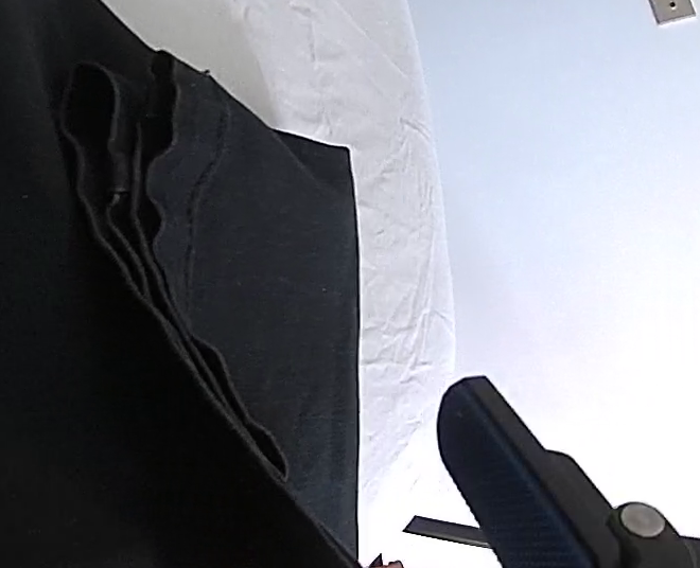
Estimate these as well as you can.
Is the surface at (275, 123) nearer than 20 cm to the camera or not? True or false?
False.

